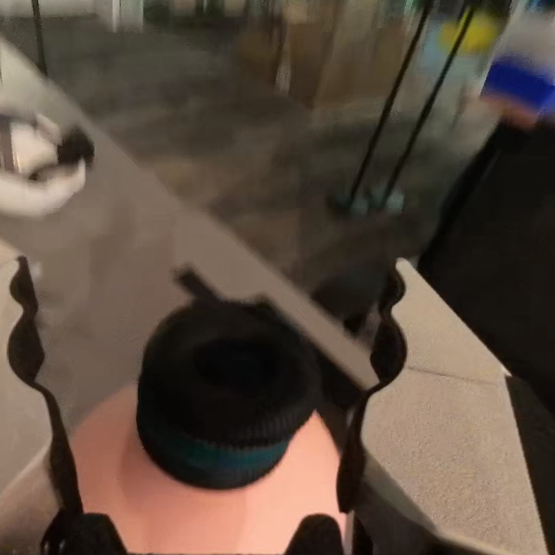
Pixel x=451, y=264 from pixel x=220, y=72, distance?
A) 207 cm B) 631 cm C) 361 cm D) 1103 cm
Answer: C)
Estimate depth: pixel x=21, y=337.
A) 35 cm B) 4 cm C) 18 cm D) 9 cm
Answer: D)
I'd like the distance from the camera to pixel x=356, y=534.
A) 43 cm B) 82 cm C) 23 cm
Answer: A)
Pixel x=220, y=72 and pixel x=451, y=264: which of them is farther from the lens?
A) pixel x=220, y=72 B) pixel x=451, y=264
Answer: A)
